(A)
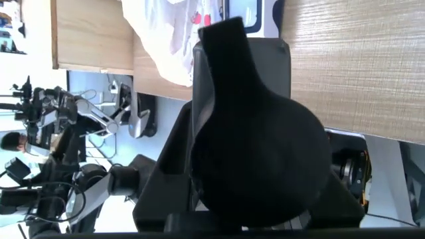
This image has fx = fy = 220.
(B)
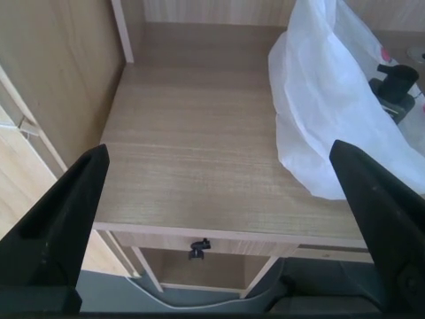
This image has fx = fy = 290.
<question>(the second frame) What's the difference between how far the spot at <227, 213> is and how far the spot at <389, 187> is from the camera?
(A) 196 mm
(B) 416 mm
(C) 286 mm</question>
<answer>C</answer>
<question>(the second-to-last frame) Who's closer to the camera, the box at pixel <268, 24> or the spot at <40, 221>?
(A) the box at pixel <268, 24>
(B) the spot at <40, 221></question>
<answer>A</answer>
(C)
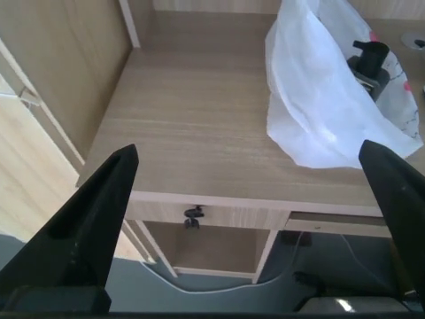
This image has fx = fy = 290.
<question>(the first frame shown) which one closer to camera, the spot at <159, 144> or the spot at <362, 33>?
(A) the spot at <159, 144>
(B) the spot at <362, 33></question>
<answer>B</answer>
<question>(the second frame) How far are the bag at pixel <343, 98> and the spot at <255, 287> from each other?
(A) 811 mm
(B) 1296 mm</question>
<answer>A</answer>
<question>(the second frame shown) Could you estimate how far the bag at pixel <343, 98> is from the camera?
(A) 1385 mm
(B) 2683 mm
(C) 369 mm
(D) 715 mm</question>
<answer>C</answer>
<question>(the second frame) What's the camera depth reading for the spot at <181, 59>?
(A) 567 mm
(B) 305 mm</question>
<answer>A</answer>
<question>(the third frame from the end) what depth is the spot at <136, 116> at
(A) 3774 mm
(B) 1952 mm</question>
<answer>B</answer>
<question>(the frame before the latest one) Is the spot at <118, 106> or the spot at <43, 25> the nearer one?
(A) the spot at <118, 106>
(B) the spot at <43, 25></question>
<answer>B</answer>
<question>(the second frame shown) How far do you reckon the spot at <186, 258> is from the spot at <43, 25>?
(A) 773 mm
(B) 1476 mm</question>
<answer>A</answer>
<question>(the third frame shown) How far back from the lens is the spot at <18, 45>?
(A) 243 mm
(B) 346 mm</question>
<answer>B</answer>
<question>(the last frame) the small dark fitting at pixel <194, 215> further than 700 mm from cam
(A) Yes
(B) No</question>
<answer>B</answer>
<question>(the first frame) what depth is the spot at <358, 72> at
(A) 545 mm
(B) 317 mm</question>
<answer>B</answer>
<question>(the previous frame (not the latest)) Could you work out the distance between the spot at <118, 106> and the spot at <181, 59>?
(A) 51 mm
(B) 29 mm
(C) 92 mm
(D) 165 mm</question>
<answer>D</answer>
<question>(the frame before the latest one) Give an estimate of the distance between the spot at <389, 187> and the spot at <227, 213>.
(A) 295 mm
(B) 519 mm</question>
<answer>A</answer>
